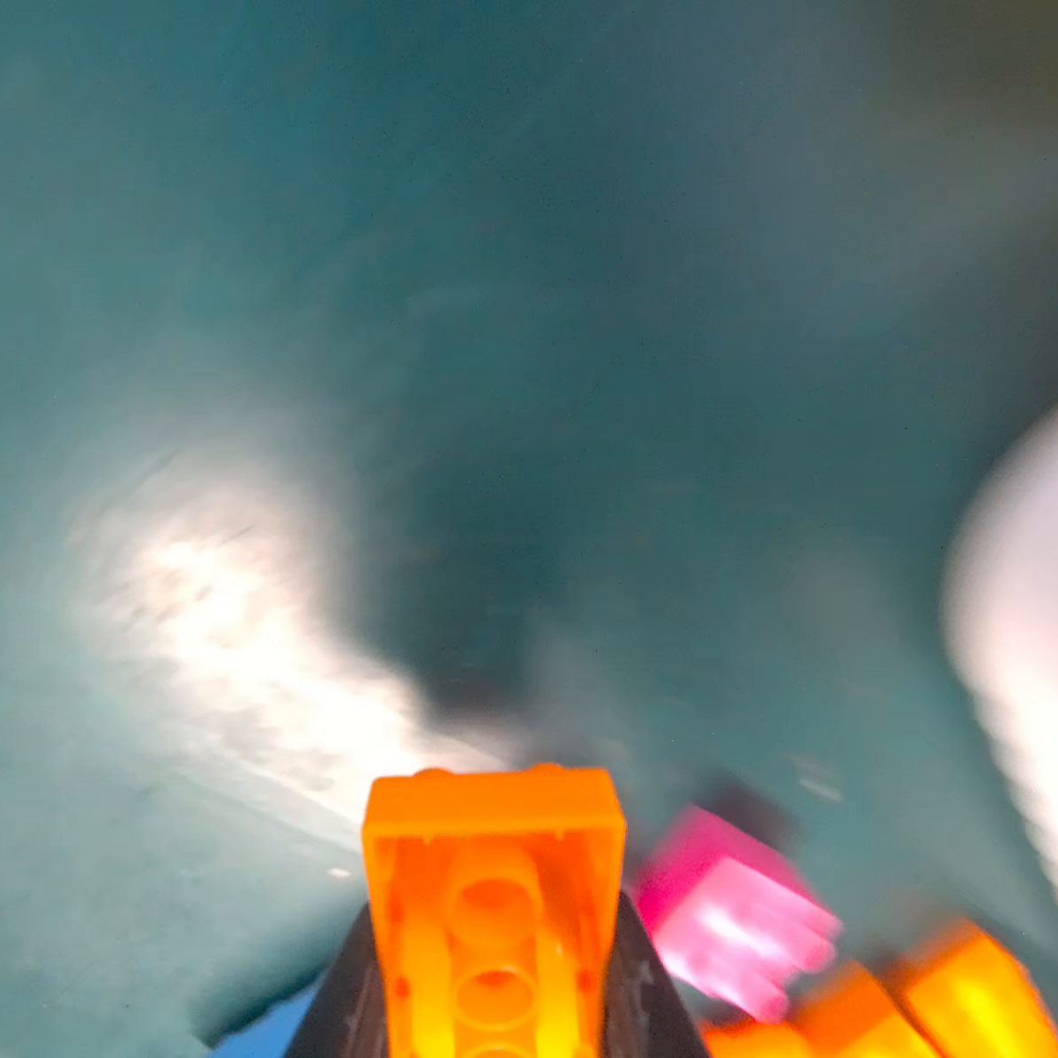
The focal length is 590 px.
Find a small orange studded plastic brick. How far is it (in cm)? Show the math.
Position in the image: (457, 957)
Edge pixels: (373, 911), (615, 911)
Size in the image = 615 - 373 = 242 px
True size ~ 2.9 cm
Depth = focal length * true size / size in the image = 590 * 2.9 / 242 = 7.1 cm
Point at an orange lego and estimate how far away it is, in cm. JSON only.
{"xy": [974, 1004], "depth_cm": 17.0}
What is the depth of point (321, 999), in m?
0.065
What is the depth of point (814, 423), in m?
0.122
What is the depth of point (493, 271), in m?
0.106
